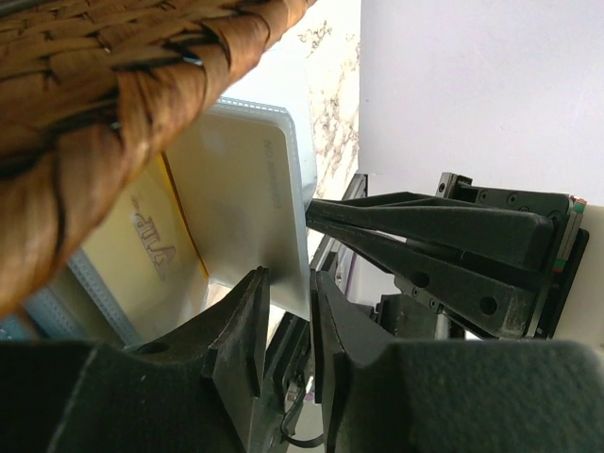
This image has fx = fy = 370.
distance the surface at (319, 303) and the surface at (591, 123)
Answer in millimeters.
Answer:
551 mm.
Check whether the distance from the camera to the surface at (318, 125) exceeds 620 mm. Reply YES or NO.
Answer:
NO.
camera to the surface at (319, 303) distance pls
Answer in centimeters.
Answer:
11.4 cm.
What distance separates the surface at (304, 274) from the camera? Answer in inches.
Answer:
5.5 in.
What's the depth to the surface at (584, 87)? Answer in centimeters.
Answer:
46.6 cm.
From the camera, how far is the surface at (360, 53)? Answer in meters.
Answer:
0.519 m.
